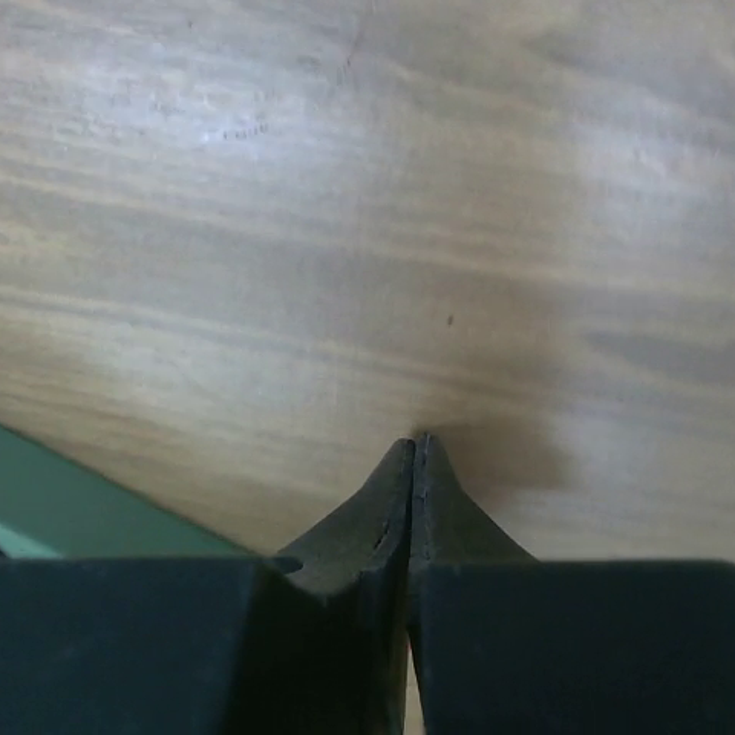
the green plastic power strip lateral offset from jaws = left by 9.2 centimeters
